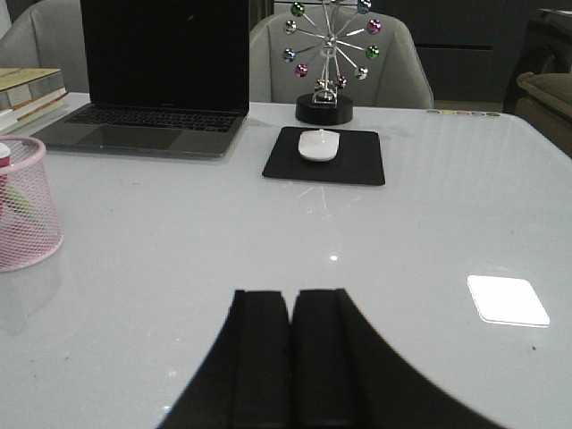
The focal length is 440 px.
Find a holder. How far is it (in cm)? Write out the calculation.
Location: (26, 204)
Edges: (31, 137), (31, 264)
Apparent size = 264 - 137 = 127 px
Actual size ≈ 12.1 cm
Distance = focal length · actual size / apparent size = 440 · 12.1 / 127 = 41.9 cm
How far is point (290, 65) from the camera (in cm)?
100.6
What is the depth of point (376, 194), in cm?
54.9
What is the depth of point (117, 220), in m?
0.48
